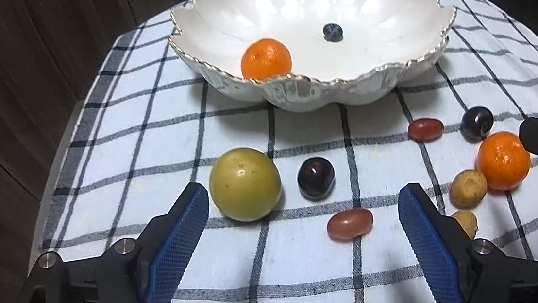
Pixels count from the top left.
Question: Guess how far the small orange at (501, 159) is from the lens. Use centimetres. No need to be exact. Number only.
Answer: 17

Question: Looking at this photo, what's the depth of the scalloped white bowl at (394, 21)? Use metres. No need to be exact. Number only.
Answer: 0.33

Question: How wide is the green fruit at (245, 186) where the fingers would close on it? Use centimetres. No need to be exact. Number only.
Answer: 5

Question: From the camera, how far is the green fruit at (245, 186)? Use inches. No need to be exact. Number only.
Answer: 7

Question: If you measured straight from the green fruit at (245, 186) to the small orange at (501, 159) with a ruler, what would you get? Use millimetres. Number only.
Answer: 171

